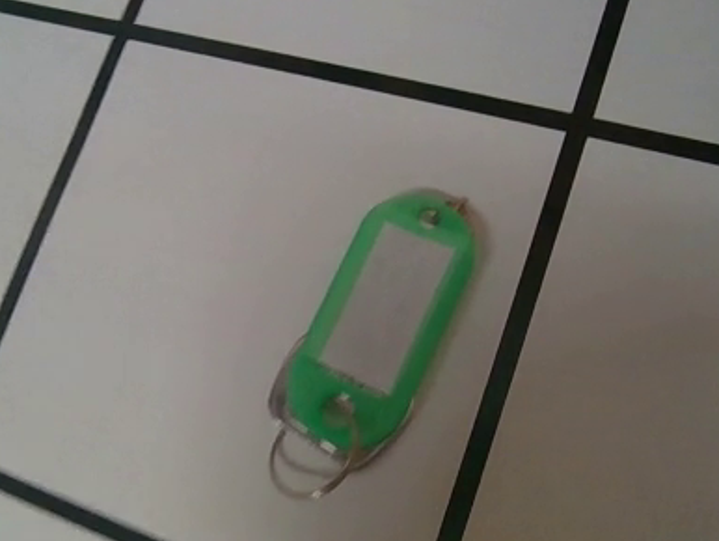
Looking at the point at 714,398 and the point at 233,176, the one further back is the point at 233,176.
The 3D distance between the small green key tag at 380,329 and the point at 680,366 comes to 51 millimeters.
From the viewpoint of this photo, the point at 364,478 is 129 millimeters away.
Looking through the camera, the small green key tag at 380,329 is about 134 millimeters away.
Taking depth into account, the point at 410,316 and the point at 233,176 are 47 millimeters apart.
The camera is separated from the point at 680,366 by 128 millimeters.
In the real scene, the point at 522,471 and the point at 714,398 are separated by 34 millimeters, point to point.
